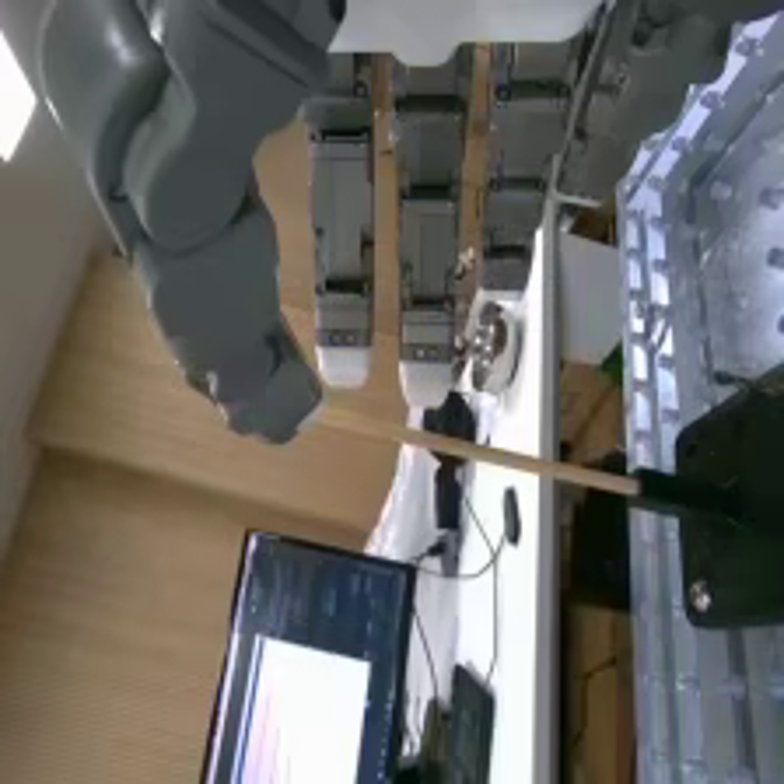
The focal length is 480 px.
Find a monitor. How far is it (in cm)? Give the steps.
Position in the image: (313, 670)
Edge pixels: (228, 657), (400, 688)
Size in the image = √((400 - 228)² + (688 - 657)²) = 175 px
Real size ≈ 31.1 cm
Depth = focal length · real size / size in the image = 480 · 31.1 / 175 = 85.3 cm
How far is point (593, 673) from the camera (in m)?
1.62
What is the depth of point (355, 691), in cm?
83.0
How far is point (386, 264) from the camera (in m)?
3.27
